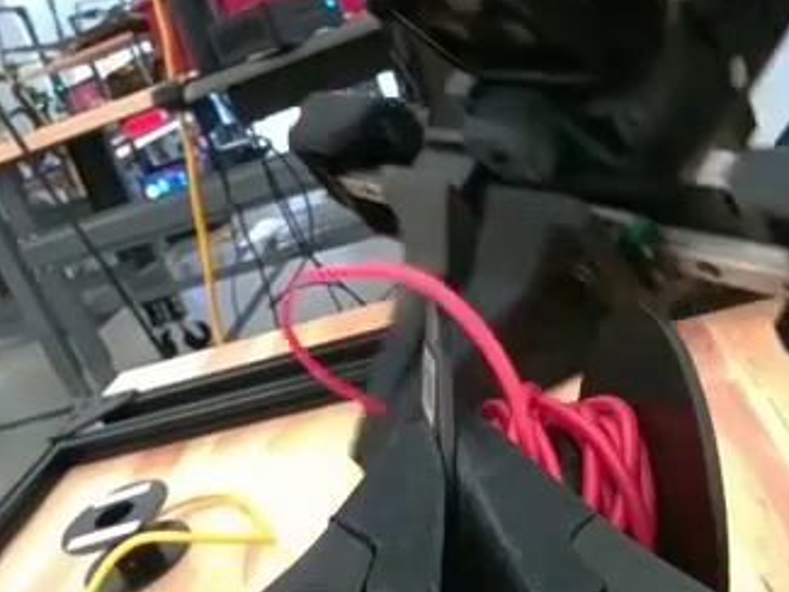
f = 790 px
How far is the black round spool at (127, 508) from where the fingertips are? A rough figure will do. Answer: The gap is 16 inches.
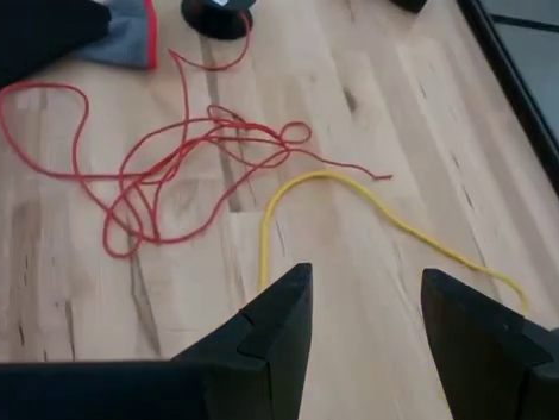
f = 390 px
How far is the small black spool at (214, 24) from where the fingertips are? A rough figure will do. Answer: The gap is 14 inches.
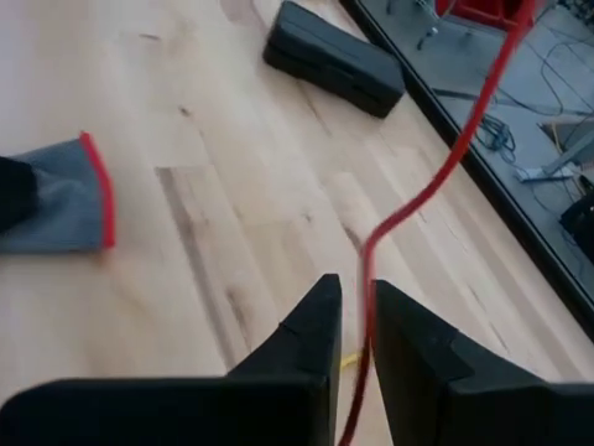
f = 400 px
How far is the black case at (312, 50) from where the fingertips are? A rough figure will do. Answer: The gap is 14 inches.
